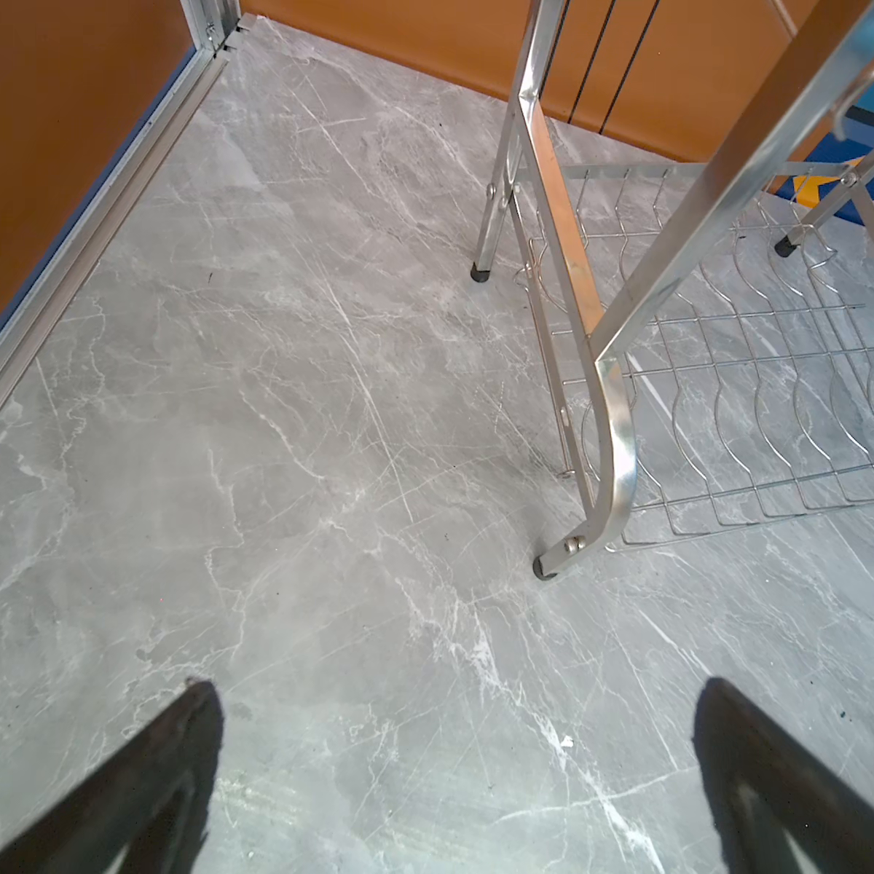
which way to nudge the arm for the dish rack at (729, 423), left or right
Right, I think.
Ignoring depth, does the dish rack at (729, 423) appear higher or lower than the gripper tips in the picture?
In the picture, the dish rack at (729, 423) appears higher than the gripper tips.
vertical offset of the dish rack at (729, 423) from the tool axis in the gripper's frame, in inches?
Go 3.4 in down.
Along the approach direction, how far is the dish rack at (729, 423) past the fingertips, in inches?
Roughly 11.6 in ahead of the tips.
